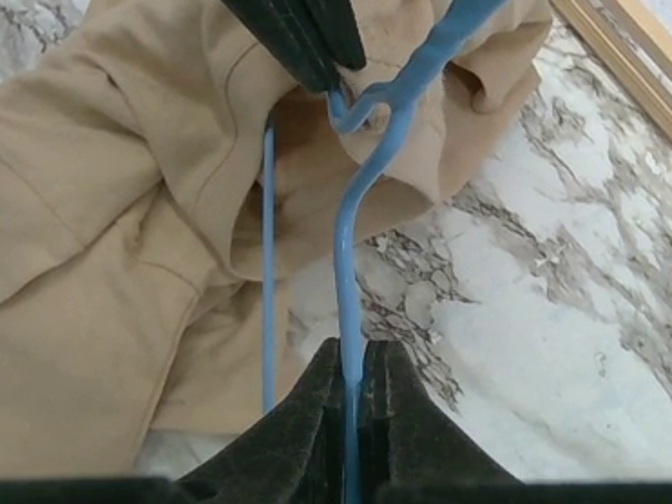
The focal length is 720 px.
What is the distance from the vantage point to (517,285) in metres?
0.370

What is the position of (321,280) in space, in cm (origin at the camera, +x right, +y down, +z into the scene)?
(-0.7, 1.4, 35.6)

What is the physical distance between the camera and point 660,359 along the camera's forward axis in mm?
362

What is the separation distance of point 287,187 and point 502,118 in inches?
5.83

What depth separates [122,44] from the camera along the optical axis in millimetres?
302

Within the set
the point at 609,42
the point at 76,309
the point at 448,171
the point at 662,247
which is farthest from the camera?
the point at 609,42

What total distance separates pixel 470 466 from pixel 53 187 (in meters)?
0.267

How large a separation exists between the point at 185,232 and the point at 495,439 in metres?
0.172

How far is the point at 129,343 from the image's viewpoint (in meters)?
0.304

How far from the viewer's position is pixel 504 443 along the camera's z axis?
0.333 metres

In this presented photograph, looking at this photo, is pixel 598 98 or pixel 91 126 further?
pixel 598 98

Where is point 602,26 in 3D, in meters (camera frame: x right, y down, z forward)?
(0.165, -0.140, 0.431)

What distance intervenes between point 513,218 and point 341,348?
0.271 m

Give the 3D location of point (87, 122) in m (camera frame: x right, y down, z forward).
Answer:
(-0.106, -0.056, 0.316)

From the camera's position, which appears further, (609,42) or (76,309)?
(609,42)

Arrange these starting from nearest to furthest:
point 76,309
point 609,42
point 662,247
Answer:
point 76,309
point 662,247
point 609,42

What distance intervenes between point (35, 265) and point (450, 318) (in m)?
0.191

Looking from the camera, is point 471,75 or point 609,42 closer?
point 471,75

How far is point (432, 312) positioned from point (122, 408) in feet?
0.497

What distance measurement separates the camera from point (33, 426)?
0.301m

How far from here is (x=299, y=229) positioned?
1.025 ft

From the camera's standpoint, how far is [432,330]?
352 millimetres

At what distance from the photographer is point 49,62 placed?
319mm
